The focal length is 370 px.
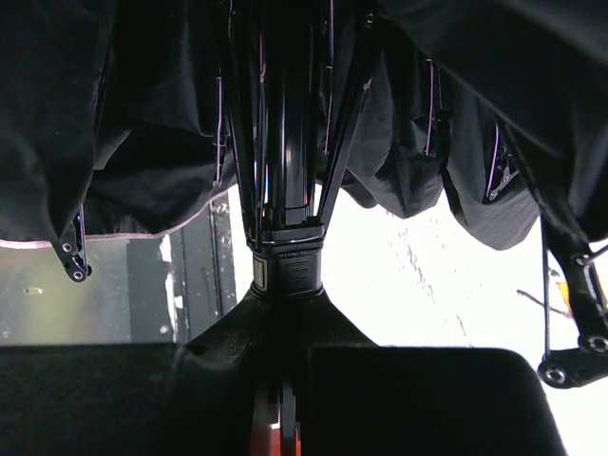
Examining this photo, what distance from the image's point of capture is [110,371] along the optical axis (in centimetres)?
3.2

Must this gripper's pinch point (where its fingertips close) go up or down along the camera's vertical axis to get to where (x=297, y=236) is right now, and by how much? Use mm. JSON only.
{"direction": "up", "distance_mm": 18}

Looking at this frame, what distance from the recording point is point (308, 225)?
0.100 meters

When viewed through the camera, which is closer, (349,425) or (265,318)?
(349,425)

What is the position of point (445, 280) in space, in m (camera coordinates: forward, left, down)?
(0.528, -0.196, 0.072)

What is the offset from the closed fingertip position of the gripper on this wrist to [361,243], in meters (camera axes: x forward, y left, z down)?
(0.389, -0.085, 0.000)

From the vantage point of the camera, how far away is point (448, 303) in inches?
20.53

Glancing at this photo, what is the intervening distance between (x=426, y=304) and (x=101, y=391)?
53.2 cm

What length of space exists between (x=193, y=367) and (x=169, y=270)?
0.526m

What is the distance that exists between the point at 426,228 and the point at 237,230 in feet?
0.903

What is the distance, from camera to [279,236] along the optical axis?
98mm

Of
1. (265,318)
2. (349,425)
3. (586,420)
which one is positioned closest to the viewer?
(349,425)

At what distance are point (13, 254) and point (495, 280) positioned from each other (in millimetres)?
690

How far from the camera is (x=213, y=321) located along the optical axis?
0.518 m

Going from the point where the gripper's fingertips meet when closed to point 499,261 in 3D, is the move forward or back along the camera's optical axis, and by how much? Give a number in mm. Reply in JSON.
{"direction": "forward", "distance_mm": 383}

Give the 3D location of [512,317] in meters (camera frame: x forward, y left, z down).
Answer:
(0.518, -0.288, 0.123)

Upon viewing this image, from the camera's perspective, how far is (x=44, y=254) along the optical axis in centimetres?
53.0

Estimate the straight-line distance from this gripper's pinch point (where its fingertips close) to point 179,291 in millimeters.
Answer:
418

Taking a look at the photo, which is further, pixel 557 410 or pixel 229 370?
pixel 557 410

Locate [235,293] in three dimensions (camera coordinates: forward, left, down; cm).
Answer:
(52.6, 10.1, 8.9)

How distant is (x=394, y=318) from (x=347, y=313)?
0.218 ft

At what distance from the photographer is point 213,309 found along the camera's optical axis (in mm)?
521

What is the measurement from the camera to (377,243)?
53.8 centimetres

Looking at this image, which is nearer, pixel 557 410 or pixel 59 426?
pixel 59 426

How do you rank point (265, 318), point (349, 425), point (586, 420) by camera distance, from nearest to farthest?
point (349, 425)
point (265, 318)
point (586, 420)

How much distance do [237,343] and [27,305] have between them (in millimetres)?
588

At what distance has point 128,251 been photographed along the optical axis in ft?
1.750
